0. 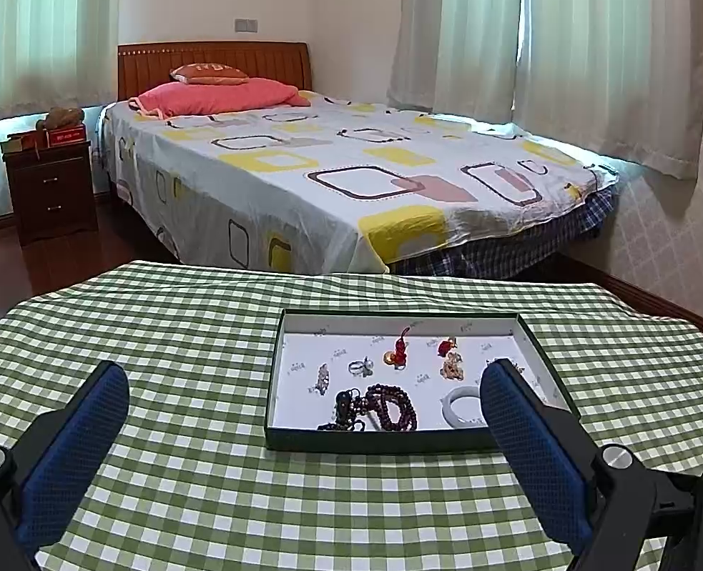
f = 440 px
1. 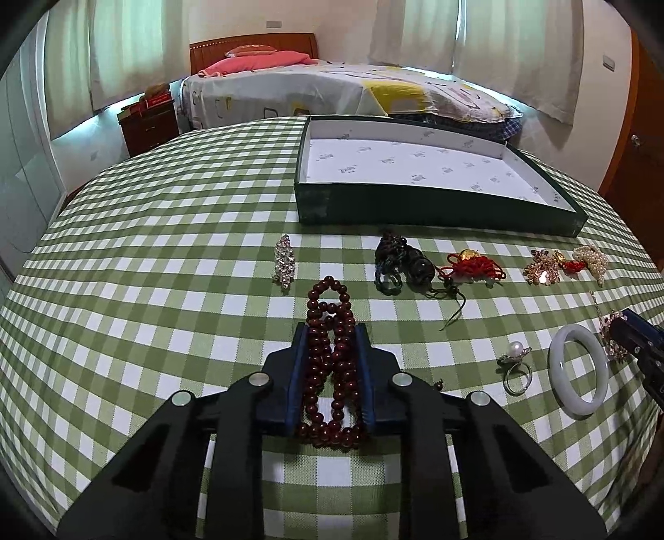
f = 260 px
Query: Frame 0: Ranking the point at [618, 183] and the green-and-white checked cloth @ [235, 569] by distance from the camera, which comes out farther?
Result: point at [618, 183]
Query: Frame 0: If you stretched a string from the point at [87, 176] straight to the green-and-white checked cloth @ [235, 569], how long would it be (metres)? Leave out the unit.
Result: 2.15
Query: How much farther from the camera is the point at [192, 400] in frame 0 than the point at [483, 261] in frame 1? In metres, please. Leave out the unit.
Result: 0.29
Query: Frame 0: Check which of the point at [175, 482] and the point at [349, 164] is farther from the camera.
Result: point at [349, 164]
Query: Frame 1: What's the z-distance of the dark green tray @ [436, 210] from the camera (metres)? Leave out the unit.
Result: 0.18
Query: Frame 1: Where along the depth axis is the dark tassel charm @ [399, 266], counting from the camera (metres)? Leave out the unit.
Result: 0.16
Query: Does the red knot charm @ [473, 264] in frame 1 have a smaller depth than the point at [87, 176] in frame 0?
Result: Yep
